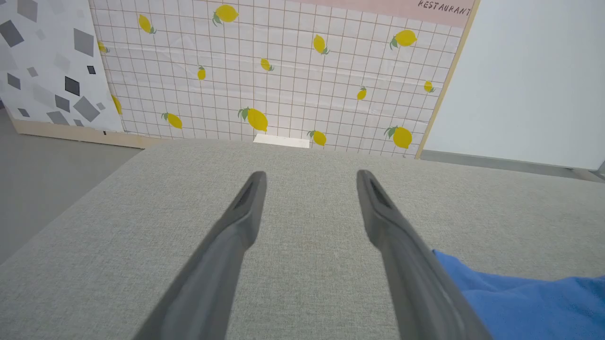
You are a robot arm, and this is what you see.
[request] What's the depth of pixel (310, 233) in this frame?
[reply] 244 mm
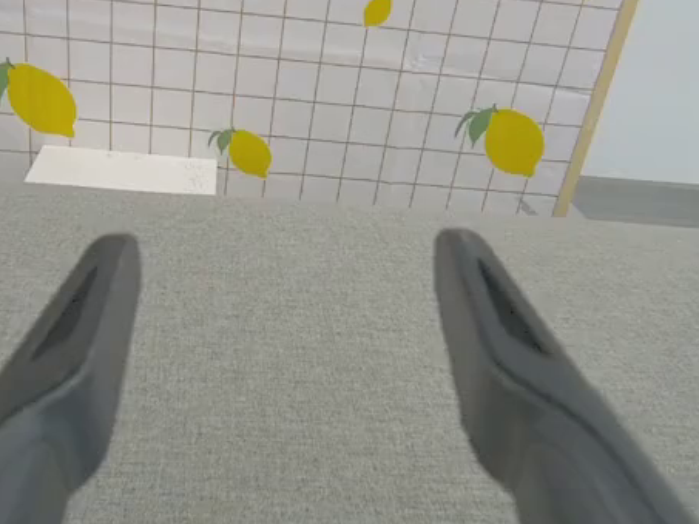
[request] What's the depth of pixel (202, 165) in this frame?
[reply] 861 mm
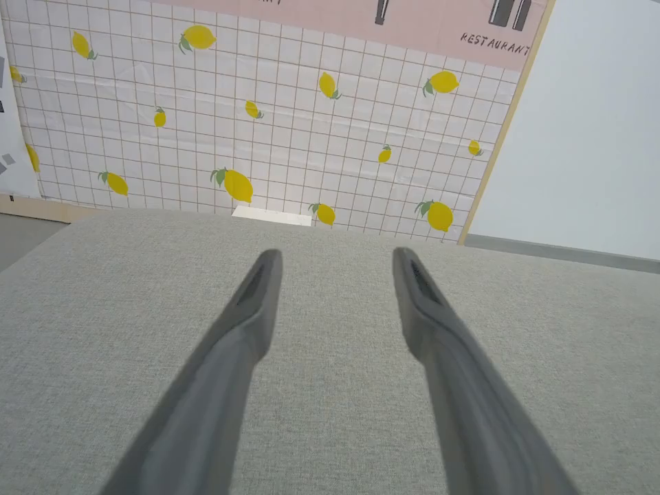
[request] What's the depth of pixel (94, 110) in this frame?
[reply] 773 mm
